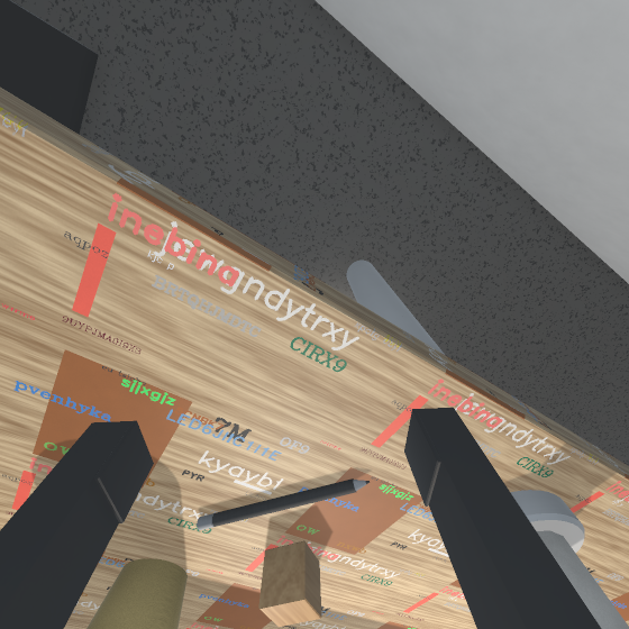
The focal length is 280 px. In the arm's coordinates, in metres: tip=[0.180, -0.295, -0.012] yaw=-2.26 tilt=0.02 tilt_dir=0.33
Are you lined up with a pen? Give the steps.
Pen: pixel (280, 503)
Where the gripper would land: (288, 342)
Error right in the picture: about -0.013 m
Error up in the picture: about -0.134 m
Picture right, in the arm's axes = (cos(yaw), sin(yaw)) = (cos(-2.26), sin(-2.26)) = (-0.636, -0.772)
Picture up, in the arm's axes = (-sin(yaw), cos(yaw)) = (0.772, -0.636)
Move = error right * picture right + error up * picture up = -0.013 * (-0.636, -0.772) + (-0.134) * (0.772, -0.636) = (-0.095, 0.095) m
Target = tip + move = (0.180, -0.295) + (-0.095, 0.095) = (0.085, -0.200) m
Distance to move = sqrt((-0.095)^2 + 0.095^2) = 0.134 m
Lined up (within 0.02 m)? 0.134 >= 0.02, so no
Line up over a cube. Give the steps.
Cube: pixel (291, 584)
Where the gripper would land: (288, 342)
Error right in the picture: about -0.007 m
Error up in the picture: about -0.202 m
Picture right, in the arm's axes = (cos(yaw), sin(yaw)) = (cos(-2.26), sin(-2.26)) = (-0.636, -0.772)
Picture up, in the arm's axes = (-sin(yaw), cos(yaw)) = (0.772, -0.636)
Move = error right * picture right + error up * picture up = -0.007 * (-0.636, -0.772) + (-0.202) * (0.772, -0.636) = (-0.151, 0.134) m
Target = tip + move = (0.180, -0.295) + (-0.151, 0.134) = (0.029, -0.161) m
Distance to move = sqrt((-0.151)^2 + 0.134^2) = 0.202 m
Lined up already (within 0.02 m)? 0.202 >= 0.02, so no
